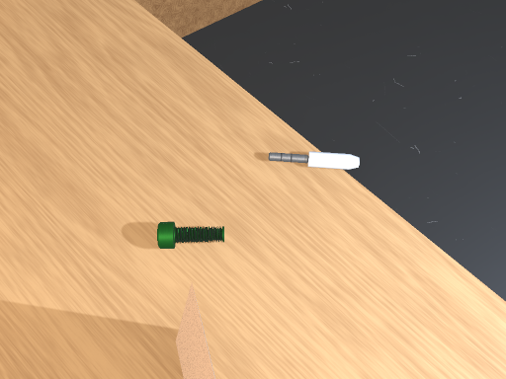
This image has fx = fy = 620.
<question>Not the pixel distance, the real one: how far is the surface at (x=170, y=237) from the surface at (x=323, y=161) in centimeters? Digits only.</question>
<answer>12.6</answer>
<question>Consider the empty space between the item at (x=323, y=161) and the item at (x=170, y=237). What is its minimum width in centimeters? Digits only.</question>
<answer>6.6</answer>
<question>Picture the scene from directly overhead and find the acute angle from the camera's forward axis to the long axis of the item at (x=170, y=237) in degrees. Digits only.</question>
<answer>89</answer>
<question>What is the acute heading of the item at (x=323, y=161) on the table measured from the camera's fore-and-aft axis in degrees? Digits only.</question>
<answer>85</answer>
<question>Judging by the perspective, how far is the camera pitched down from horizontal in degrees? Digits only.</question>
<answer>61</answer>
